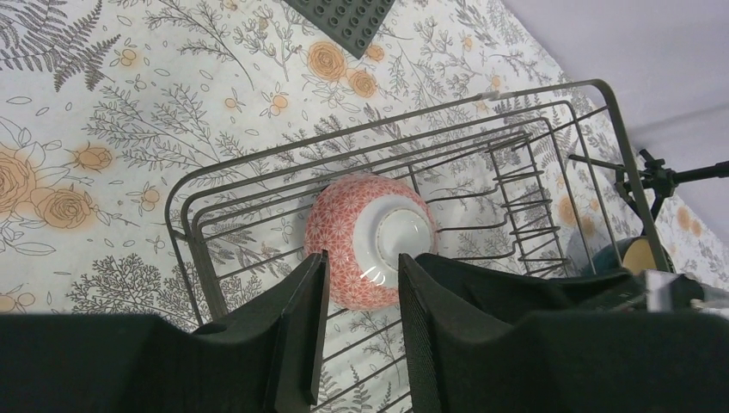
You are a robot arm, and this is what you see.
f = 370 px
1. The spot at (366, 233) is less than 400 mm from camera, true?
Yes.
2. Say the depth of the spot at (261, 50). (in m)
About 0.33 m.
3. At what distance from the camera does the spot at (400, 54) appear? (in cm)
39 cm from the camera.
